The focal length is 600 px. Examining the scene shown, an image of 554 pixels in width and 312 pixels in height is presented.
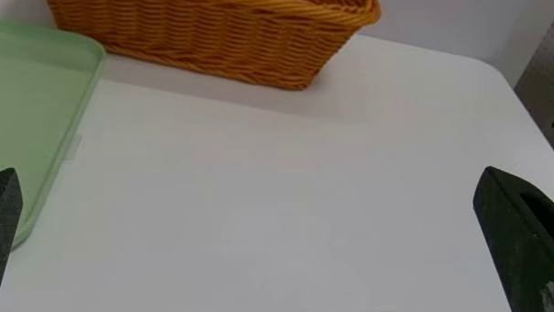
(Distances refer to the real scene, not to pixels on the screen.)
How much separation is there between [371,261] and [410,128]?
0.19 m

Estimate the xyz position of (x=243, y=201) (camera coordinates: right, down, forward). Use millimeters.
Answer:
(-23, 30, 388)

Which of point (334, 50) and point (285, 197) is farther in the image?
point (334, 50)

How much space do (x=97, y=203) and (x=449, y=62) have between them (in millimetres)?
445

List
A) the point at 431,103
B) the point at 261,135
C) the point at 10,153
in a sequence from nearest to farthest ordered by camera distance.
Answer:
the point at 10,153, the point at 261,135, the point at 431,103

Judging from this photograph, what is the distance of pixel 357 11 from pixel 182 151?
17.1 centimetres

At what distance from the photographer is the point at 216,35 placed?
1.597 ft

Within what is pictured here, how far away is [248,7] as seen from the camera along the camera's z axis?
1.505 feet

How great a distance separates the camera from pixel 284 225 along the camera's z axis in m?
0.38

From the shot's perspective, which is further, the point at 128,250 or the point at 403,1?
the point at 403,1

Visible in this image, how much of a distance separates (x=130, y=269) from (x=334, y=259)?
125 mm

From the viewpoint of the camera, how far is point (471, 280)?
1.256 feet

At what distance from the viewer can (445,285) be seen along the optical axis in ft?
1.22

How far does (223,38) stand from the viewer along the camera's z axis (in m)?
0.49

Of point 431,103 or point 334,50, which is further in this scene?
point 431,103

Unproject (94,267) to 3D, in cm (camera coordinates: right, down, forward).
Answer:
(-9.8, 6.0, 30.8)

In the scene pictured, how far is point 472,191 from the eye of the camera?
46.9cm

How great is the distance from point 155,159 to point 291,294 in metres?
0.14

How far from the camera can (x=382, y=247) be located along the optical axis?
38.8 cm

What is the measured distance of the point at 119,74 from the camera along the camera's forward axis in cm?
48.4

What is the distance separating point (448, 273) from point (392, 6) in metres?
0.36

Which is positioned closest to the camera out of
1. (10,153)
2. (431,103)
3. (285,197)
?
(10,153)

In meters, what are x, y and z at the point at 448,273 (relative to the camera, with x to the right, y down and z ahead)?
(0.105, 0.074, 0.382)
